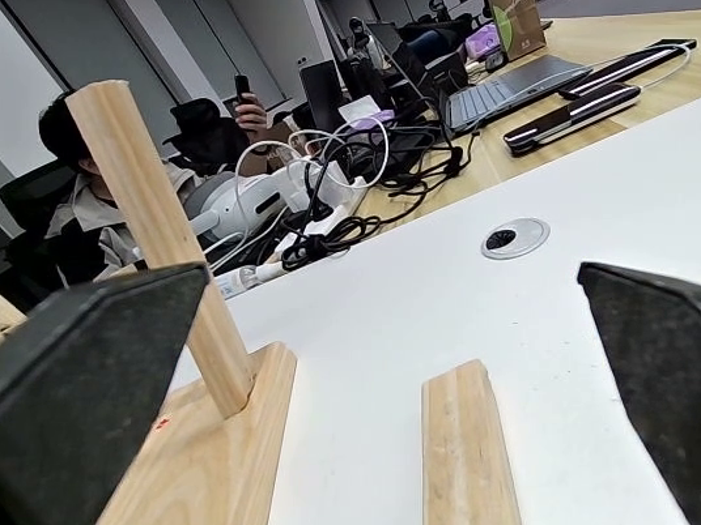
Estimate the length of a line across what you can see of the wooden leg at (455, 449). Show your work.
Real span ≈ 3.8 cm
Endpoints: (423, 449), (505, 449)
Span in pixels = 505 - 423 = 82 px
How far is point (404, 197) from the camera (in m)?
0.595
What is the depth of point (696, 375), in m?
0.059
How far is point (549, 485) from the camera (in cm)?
16.9
